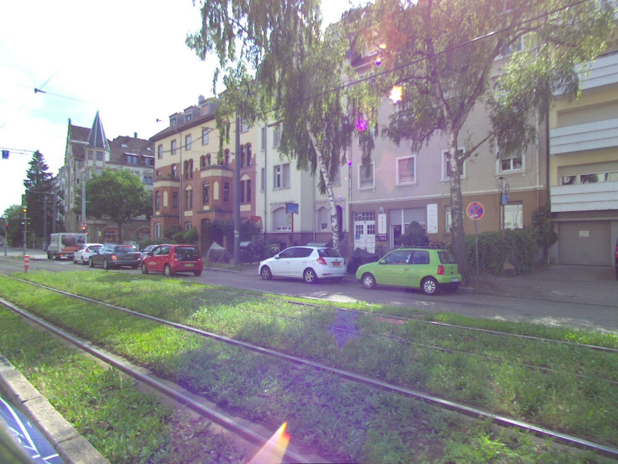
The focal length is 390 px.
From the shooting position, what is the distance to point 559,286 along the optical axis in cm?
1267

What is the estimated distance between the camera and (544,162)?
64.5 ft

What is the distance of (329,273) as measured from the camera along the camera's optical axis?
1481cm

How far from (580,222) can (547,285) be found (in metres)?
8.22

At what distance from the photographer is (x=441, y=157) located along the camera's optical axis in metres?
23.5

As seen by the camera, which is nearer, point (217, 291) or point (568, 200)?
point (217, 291)

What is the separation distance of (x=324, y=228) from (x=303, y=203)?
9.09 feet

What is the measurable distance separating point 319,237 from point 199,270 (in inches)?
553

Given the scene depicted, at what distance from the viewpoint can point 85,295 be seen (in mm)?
11317

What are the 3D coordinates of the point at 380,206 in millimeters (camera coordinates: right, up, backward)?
(4954, 1735, -26601)

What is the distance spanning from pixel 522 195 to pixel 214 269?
1795 cm

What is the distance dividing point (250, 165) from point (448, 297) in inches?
1281

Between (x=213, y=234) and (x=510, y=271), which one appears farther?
(x=213, y=234)

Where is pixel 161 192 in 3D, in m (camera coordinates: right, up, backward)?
(-17.13, 4.46, -45.55)

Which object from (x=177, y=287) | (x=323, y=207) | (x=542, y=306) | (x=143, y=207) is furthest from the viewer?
(x=143, y=207)

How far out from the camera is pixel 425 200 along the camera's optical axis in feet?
79.7

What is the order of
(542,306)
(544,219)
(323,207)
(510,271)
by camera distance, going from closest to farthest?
(542,306), (510,271), (544,219), (323,207)

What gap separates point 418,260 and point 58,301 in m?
10.1

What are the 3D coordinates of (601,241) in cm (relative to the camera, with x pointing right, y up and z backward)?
(1419, -43, -1811)

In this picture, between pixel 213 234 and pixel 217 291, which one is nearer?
pixel 217 291

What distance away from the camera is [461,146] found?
22726mm

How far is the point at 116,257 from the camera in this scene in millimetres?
22124

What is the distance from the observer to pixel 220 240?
98.7 ft
